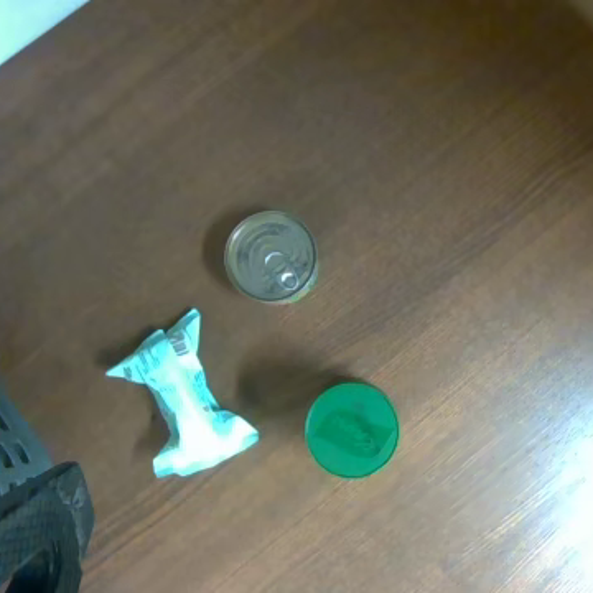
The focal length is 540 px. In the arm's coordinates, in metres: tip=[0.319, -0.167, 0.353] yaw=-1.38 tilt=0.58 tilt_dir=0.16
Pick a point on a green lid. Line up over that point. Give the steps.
Green lid: at (350, 425)
Spot straight below the gripper: (361, 407)
Offset right in the picture: about -0.009 m
Offset up in the picture: about -0.013 m
Picture right, in the arm's axes = (cos(yaw), sin(yaw)) = (cos(-1.38), sin(-1.38)) = (0.190, -0.982)
Picture up, in the arm's axes = (-sin(yaw), cos(yaw)) = (0.982, 0.190)
Move = offset right * picture right + offset up * picture up = -0.009 * (0.190, -0.982) + (-0.013) * (0.982, 0.190) = (-0.014, 0.006) m
New position = tip + move = (0.319, -0.167) + (-0.014, 0.006) = (0.305, -0.161) m
Distance to move = sqrt((-0.014)^2 + 0.006^2) = 0.015 m
Already lined up (within 0.02 m)? 0.015 < 0.02, so yes
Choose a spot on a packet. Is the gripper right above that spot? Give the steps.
Packet: at (211, 435)
Spot straight below the gripper: (361, 407)
Offset right in the picture: about -0.116 m
Offset up in the picture: about -0.024 m
Picture right, in the arm's axes = (cos(yaw), sin(yaw)) = (cos(-1.38), sin(-1.38)) = (0.190, -0.982)
Picture up, in the arm's axes = (-sin(yaw), cos(yaw)) = (0.982, 0.190)
Move = offset right * picture right + offset up * picture up = -0.116 * (0.190, -0.982) + (-0.024) * (0.982, 0.190) = (-0.046, 0.109) m
New position = tip + move = (0.319, -0.167) + (-0.046, 0.109) = (0.273, -0.058) m
Distance to move = sqrt((-0.046)^2 + 0.109^2) = 0.118 m
Lined up (within 0.02 m)? 0.118 >= 0.02, so no
